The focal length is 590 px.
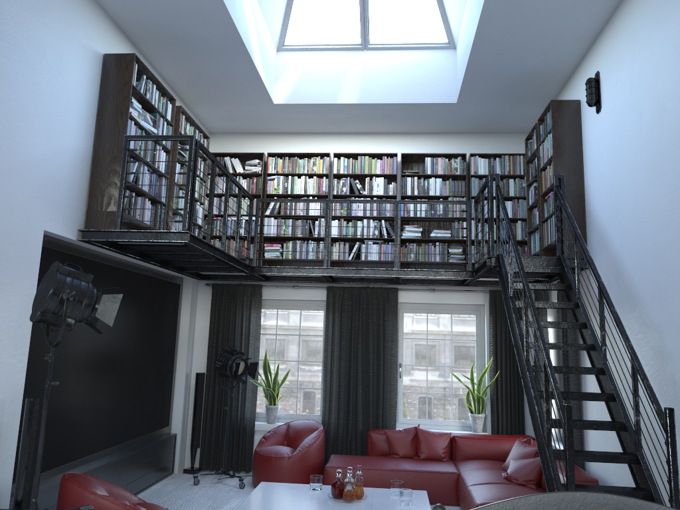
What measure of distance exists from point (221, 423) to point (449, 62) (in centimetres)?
534

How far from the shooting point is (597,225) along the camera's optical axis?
5.39 metres

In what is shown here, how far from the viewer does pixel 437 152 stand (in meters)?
8.05

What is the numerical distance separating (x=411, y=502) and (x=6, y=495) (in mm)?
3247

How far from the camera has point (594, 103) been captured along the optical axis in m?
5.38

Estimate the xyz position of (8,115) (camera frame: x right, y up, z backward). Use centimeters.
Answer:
(-226, 79, -400)

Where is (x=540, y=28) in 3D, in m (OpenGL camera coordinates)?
(1.83, 1.85, -5.36)

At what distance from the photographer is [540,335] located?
4.03 m

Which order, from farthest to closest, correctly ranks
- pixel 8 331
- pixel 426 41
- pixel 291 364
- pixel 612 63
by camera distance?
pixel 291 364 > pixel 426 41 > pixel 612 63 > pixel 8 331

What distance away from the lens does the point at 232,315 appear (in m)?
7.78

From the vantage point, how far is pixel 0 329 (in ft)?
13.0

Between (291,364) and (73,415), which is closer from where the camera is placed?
(73,415)

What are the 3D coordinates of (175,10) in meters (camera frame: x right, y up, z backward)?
(-1.47, 1.97, -5.26)

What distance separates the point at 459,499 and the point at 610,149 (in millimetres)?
3798

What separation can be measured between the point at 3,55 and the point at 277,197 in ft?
14.3

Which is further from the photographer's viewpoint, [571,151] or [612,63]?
[571,151]

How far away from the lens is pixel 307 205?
780 centimetres

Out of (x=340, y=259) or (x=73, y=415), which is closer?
(x=73, y=415)

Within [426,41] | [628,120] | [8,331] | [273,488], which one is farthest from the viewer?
[426,41]

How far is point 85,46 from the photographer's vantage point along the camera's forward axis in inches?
196

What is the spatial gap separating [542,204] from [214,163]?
347 cm

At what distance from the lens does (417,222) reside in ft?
25.9

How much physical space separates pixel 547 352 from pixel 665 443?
2.70 ft
